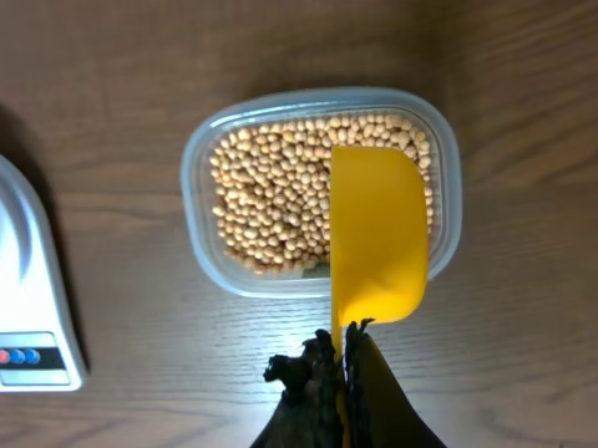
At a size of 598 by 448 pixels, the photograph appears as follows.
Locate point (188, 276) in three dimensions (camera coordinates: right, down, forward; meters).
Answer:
(-0.089, 0.043, 0.338)

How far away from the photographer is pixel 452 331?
31.3cm

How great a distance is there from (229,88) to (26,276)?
21.9 cm

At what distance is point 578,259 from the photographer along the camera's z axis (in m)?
0.285

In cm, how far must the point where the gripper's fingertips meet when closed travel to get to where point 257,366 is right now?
27.0

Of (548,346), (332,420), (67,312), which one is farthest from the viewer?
(67,312)

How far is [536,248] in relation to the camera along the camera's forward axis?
288 millimetres

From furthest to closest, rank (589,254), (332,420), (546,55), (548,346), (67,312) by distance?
(67,312)
(548,346)
(589,254)
(546,55)
(332,420)

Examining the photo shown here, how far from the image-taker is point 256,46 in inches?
11.38

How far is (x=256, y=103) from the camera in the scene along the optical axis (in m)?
0.232

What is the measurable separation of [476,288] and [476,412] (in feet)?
0.361

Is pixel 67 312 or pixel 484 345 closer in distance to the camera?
pixel 484 345

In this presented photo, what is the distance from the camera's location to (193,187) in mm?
247

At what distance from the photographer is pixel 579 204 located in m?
0.277

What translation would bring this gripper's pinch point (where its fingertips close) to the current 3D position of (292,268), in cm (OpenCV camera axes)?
(-1.1, -0.6, 16.9)

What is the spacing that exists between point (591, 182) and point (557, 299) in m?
0.091

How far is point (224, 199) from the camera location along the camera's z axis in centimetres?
26.4

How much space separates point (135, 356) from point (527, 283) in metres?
0.331

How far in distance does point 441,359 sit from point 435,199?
15.4cm

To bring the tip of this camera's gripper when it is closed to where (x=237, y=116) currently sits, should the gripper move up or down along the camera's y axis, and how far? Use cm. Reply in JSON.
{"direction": "up", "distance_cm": 9.6}

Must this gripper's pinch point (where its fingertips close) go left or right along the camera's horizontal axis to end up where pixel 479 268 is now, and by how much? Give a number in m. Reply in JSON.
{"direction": "right", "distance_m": 0.131}

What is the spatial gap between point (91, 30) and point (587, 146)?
0.367 m

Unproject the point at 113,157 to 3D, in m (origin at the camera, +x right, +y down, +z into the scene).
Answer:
(-0.143, -0.052, 0.324)

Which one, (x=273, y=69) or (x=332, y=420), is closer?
(x=332, y=420)

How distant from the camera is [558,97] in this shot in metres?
0.264

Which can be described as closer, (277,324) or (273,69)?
(273,69)

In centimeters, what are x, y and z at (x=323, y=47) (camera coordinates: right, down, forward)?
(1.7, -12.4, 28.2)
